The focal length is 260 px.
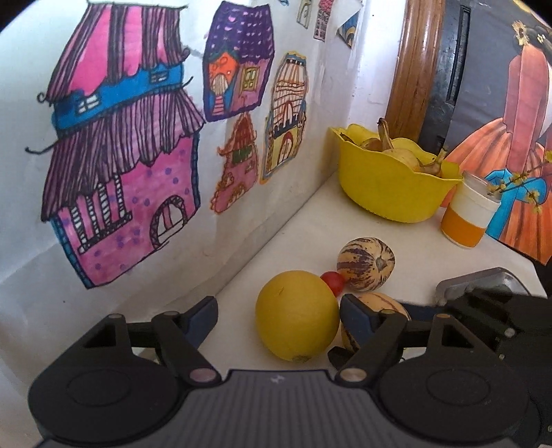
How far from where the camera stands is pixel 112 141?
2.77 inches

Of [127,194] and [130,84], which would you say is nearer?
[130,84]

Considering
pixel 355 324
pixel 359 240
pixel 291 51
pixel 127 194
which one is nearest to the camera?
pixel 127 194

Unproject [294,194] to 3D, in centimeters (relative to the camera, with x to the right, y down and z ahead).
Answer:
(1.9, -5.1, 29.6)

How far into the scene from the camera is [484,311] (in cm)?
12.2

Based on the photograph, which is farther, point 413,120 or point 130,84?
point 413,120

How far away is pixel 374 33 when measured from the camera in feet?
1.106

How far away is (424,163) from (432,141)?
282mm

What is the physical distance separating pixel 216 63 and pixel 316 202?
0.902ft

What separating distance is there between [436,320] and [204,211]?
0.123m

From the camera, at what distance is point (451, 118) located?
508mm

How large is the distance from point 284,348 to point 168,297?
0.228ft

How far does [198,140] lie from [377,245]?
0.170 m

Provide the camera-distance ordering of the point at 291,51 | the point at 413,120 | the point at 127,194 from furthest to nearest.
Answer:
the point at 413,120
the point at 291,51
the point at 127,194

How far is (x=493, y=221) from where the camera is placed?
0.572 metres

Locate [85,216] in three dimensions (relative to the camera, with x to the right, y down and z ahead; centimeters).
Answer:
(-6.8, -0.8, 7.1)

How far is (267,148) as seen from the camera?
0.565 feet

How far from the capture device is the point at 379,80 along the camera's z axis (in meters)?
0.385

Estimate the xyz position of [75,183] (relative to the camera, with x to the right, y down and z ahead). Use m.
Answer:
(-0.067, -0.018, 0.063)

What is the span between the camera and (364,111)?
0.431 meters

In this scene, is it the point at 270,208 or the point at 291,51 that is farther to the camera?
the point at 270,208

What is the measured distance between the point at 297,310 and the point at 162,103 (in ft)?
0.383

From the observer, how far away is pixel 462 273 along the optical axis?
0.274m
